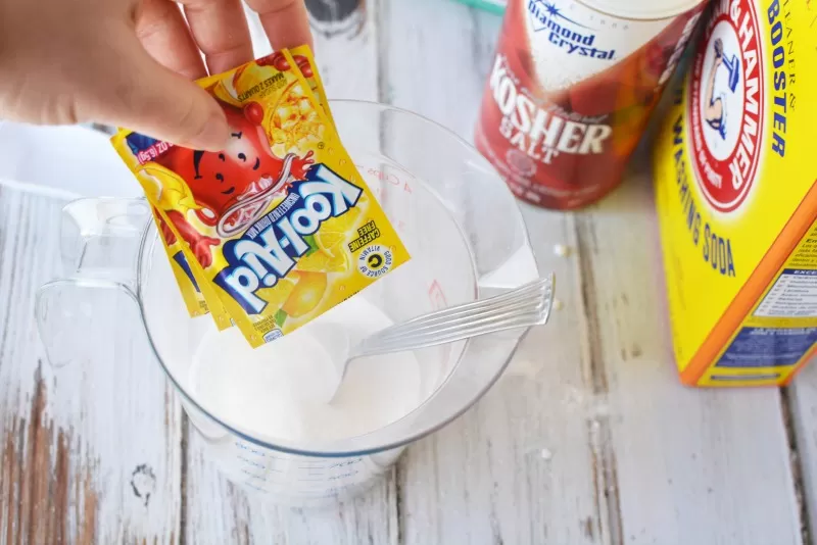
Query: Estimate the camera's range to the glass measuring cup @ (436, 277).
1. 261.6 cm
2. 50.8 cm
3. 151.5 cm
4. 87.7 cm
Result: 2.
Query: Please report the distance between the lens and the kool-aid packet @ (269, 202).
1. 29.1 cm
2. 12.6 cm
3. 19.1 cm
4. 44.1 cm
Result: 4.
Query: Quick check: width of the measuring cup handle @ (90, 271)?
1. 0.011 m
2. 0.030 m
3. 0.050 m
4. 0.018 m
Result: 2.
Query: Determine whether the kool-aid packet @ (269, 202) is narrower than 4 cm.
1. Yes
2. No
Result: 2.
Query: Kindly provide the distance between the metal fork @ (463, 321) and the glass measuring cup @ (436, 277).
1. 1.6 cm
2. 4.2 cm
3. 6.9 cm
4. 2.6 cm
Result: 3.
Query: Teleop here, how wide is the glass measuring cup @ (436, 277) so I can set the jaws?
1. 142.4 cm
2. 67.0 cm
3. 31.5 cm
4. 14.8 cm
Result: 4.
